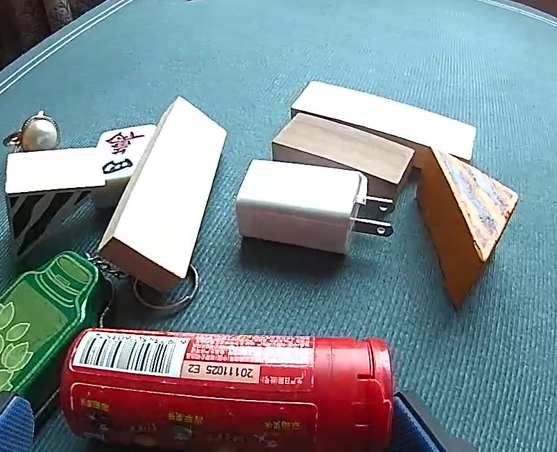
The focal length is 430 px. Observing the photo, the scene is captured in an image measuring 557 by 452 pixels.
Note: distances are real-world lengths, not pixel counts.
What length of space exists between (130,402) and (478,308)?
0.409 ft

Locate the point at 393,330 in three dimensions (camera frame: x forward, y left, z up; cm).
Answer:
(14.2, -4.1, -3.5)

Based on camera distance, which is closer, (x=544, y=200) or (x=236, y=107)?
(x=544, y=200)

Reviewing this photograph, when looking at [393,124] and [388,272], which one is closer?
[388,272]

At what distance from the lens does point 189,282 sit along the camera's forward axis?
15.7cm

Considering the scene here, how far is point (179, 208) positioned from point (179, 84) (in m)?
0.139

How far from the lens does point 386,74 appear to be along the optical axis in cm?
26.3

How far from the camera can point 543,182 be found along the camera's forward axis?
19.4cm

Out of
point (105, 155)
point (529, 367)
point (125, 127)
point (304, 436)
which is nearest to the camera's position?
point (304, 436)

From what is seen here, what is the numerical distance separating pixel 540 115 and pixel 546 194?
3.35 inches

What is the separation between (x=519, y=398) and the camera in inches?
4.82

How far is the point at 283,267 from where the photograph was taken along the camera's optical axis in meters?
0.161

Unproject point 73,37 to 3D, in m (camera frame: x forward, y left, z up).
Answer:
(0.364, 0.196, 0.196)

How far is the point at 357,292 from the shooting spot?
153 millimetres

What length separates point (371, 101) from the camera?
0.210m

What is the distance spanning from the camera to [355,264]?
0.530 ft

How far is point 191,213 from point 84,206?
6.3 centimetres

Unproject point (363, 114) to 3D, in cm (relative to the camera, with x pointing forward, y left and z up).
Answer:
(20.3, -4.2, 5.5)

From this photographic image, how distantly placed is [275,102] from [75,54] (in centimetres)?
21.1

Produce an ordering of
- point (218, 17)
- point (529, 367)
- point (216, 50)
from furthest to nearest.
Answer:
point (218, 17), point (216, 50), point (529, 367)

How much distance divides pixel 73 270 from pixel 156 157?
0.177 ft

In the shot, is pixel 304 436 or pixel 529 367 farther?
pixel 529 367

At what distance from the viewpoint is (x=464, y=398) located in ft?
0.408
